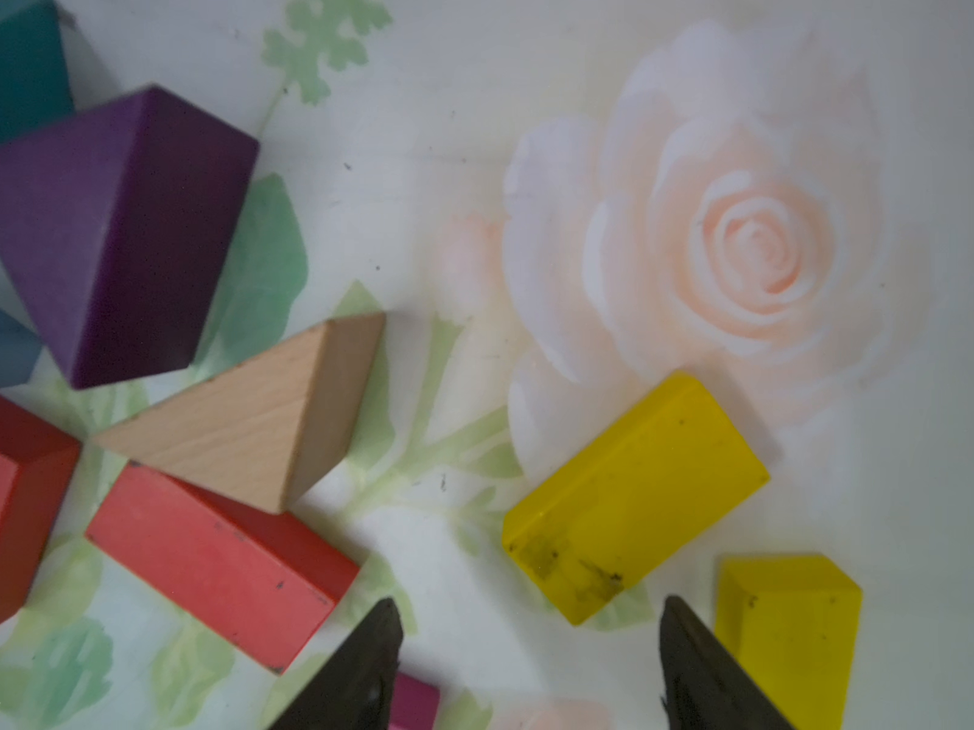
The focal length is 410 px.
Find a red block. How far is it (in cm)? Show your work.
Position in the image: (232, 561)
Edges: (119, 476), (322, 623)
Size in pixels = √((322 - 119)² + (623 - 476)²) = 251 px
Actual size ≈ 6.1 cm
Depth = focal length · actual size / size in pixels = 410 · 6.1 / 251 = 10.0 cm
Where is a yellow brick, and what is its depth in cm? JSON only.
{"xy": [789, 599], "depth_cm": 10.3}
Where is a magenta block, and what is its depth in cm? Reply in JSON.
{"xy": [415, 695], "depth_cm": 12.1}
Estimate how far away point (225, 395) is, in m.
0.08
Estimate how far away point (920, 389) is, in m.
0.11
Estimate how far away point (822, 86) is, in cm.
9.5
